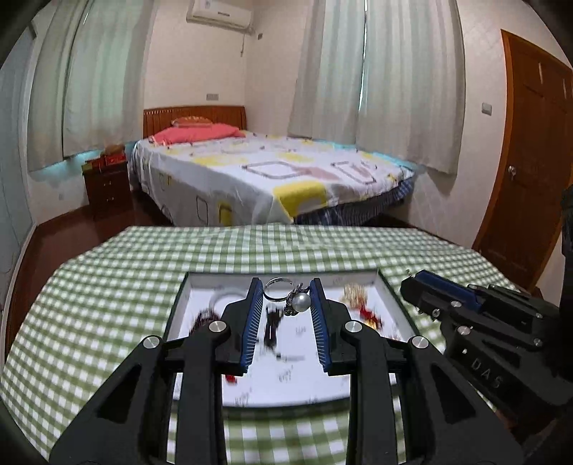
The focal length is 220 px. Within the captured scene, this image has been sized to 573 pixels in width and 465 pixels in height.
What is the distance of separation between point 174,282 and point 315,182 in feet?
1.73

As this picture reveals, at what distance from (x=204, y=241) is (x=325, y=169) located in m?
0.68

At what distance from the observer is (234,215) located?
2.321ft

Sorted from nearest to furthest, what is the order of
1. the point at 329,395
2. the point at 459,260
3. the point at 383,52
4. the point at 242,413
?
the point at 242,413
the point at 329,395
the point at 459,260
the point at 383,52

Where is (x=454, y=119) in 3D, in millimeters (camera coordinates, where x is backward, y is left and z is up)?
(-1062, -1174, 784)

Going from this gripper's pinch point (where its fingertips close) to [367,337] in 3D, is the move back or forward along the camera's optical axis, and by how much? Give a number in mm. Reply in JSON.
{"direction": "back", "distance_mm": 61}

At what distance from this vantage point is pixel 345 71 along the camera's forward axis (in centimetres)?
149.9

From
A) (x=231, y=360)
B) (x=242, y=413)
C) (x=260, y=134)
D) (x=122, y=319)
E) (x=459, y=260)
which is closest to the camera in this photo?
(x=231, y=360)

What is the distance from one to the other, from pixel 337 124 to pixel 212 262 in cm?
178.5

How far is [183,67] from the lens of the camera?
176.5 centimetres

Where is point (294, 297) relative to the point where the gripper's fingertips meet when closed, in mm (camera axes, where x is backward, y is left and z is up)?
(6, -4, -4)

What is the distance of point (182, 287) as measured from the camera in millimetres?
296

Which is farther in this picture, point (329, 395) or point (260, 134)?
point (260, 134)

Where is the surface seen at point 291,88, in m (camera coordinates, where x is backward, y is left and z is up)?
(-2.051, -0.048, 1.551)

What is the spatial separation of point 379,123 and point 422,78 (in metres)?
0.56

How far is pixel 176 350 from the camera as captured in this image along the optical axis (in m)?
0.07

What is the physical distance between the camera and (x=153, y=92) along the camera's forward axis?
167.6 cm

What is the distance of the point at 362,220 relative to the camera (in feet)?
3.57

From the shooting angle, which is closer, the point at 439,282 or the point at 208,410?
the point at 208,410

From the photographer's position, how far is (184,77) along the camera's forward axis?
1845 mm

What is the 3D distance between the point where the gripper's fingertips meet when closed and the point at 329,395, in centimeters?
17.4

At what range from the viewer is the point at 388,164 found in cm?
143.1

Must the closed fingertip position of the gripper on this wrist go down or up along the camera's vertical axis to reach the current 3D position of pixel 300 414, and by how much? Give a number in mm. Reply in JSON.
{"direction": "down", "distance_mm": 163}

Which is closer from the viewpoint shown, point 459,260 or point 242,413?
point 242,413

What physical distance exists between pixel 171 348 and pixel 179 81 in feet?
8.94

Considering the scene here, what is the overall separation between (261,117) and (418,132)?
1.85 m

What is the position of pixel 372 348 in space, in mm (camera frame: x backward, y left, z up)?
(-64, -29, -40)
